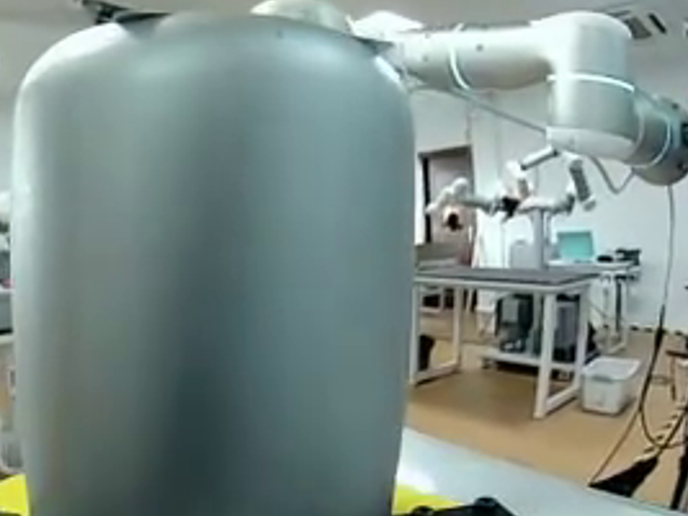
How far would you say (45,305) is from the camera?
0.061 meters

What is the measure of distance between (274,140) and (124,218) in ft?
0.063

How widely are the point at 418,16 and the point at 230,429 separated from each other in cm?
433.1

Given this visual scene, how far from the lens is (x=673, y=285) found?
4443 mm

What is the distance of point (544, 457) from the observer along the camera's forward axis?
2.337 metres

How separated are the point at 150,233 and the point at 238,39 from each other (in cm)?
2.5

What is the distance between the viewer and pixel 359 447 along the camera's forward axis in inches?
2.78

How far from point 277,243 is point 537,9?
14.257 feet

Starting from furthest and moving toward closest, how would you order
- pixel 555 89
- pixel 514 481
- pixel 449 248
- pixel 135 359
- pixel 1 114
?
pixel 449 248 > pixel 1 114 > pixel 555 89 > pixel 514 481 > pixel 135 359

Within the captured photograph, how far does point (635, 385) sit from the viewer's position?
328.7 centimetres

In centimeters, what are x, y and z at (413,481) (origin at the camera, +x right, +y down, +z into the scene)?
(8.6, 24.2, 56.7)

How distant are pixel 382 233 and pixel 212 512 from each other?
41 mm

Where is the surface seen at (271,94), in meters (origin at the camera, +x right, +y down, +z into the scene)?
(-0.008, -0.019, 0.061)

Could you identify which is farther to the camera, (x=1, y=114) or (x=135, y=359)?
(x=1, y=114)

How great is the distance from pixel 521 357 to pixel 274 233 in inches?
151.72

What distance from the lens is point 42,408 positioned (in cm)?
6.2

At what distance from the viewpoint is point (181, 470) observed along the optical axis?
2.33 inches

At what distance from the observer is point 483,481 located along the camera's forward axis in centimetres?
56.0

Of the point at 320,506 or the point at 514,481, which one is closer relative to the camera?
the point at 320,506

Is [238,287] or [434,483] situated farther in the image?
[434,483]

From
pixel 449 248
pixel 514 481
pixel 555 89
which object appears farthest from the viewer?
pixel 449 248

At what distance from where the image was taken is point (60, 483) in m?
0.061

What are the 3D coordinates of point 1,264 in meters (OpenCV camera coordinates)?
(-2.366, 0.035, 3.255)
